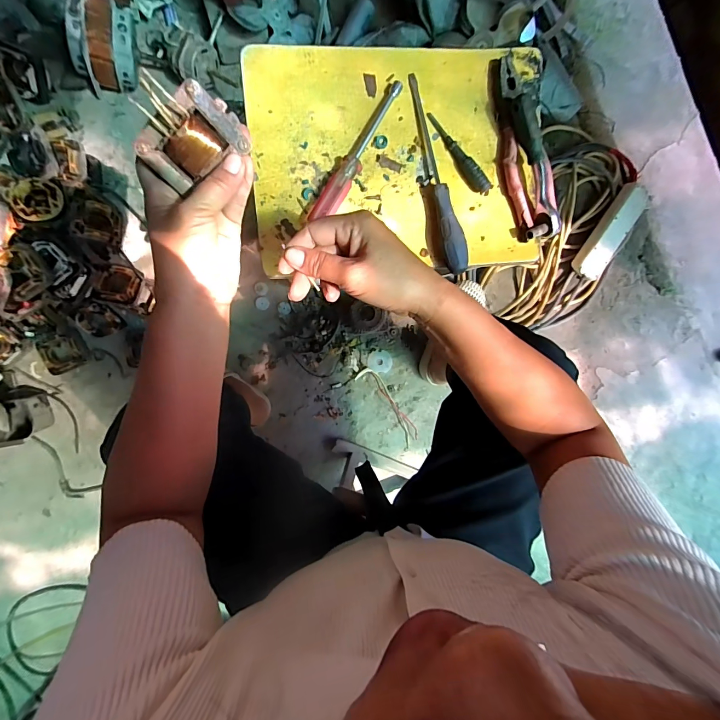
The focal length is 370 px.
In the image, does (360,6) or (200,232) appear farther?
(360,6)

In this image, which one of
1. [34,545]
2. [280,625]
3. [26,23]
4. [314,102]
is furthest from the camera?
[34,545]

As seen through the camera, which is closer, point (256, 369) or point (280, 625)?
point (280, 625)

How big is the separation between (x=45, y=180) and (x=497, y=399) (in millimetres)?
857

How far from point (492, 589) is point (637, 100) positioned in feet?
3.970

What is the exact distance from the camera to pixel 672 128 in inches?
35.90

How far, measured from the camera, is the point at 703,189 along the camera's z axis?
889 mm

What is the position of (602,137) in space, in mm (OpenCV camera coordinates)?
(610, -562, 914)

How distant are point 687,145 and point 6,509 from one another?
71.09 inches

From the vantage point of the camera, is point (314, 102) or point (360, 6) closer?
point (314, 102)

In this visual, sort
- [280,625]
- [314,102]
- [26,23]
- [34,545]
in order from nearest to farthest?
[280,625] < [314,102] < [26,23] < [34,545]

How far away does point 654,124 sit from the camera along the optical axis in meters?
0.917

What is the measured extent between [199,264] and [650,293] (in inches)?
43.15

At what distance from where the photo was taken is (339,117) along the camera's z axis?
39.7cm

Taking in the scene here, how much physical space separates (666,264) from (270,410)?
1080 millimetres

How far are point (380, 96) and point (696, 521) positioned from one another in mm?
1338

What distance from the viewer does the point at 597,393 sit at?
94.7 centimetres

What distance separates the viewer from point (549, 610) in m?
0.225

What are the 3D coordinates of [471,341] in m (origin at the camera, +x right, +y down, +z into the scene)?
(0.095, -0.016, 0.309)

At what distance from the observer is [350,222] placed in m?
0.290

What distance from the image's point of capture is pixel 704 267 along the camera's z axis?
3.136ft

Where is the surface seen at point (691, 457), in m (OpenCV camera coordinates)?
(0.910, 0.266, 0.997)

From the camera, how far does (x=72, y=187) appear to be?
27.33 inches
